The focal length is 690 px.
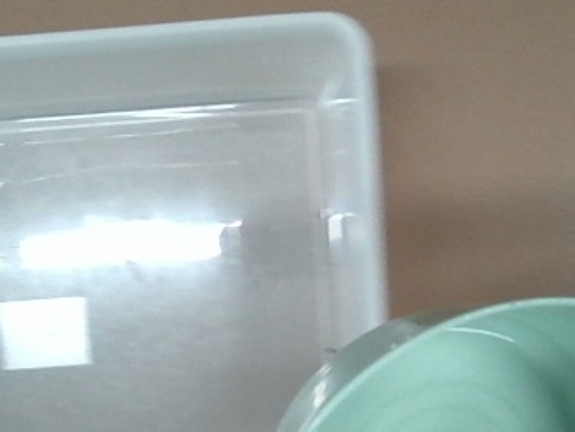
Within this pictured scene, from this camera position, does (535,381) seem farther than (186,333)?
No

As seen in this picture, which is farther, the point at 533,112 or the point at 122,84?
the point at 533,112

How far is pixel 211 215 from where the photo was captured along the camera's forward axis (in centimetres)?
35.7

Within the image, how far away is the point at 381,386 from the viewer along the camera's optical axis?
0.19 m

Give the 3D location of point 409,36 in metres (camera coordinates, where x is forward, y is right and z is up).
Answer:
(0.361, 0.062, 0.090)

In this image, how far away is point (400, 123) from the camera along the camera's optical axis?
0.36 metres

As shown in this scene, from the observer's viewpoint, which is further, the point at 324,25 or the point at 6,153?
the point at 6,153

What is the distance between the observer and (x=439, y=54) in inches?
14.21

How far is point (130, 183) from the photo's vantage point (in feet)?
1.17

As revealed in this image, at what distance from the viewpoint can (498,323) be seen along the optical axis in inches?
7.14

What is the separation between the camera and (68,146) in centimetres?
35.9

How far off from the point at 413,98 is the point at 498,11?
6.1 centimetres

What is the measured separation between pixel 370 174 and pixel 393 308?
0.12 m

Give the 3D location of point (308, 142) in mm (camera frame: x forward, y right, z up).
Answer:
(358, 11, 37)

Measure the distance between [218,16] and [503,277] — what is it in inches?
7.80

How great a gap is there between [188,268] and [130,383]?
0.07 m

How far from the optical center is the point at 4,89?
31.4cm

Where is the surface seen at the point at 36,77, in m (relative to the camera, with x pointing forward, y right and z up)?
(0.300, -0.106, 0.058)

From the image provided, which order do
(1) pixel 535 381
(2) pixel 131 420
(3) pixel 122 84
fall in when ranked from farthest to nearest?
(2) pixel 131 420, (3) pixel 122 84, (1) pixel 535 381

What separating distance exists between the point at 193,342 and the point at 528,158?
19.8 centimetres

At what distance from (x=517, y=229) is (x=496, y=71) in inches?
3.20

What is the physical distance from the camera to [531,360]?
0.18 metres

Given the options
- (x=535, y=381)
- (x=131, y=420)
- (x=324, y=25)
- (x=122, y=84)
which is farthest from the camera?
(x=131, y=420)
